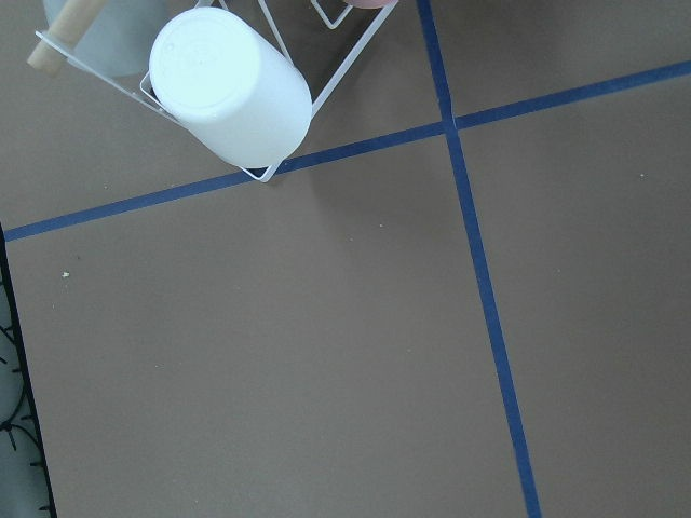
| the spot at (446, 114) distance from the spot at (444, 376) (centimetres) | 20.2 |
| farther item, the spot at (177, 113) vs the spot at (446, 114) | spot at (446, 114) |
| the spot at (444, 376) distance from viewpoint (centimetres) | 38.8 |
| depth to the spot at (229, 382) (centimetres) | 41.4 |
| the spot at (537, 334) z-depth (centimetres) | 37.8 |
